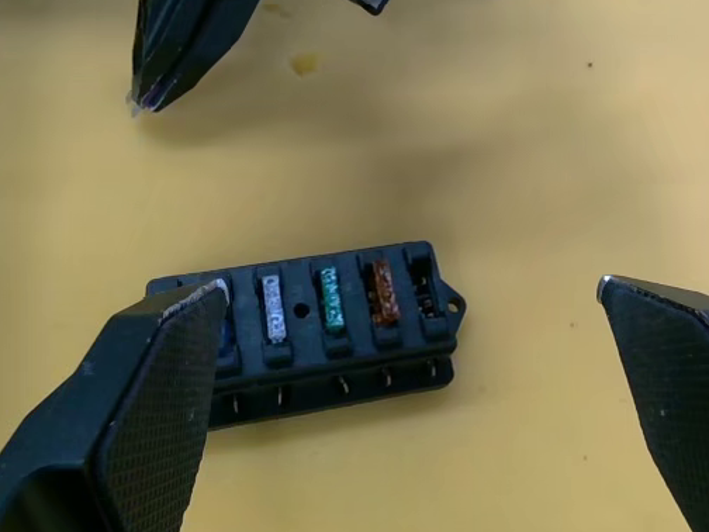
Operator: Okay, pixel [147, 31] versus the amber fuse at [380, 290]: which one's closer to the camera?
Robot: The amber fuse at [380, 290]
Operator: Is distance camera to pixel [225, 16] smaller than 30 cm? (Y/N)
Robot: Y
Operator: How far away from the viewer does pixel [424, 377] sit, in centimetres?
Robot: Approximately 17.6 cm
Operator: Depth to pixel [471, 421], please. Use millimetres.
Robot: Approximately 182 mm
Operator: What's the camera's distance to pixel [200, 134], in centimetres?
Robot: Approximately 21.4 cm
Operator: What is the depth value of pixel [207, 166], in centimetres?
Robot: Approximately 20.9 cm
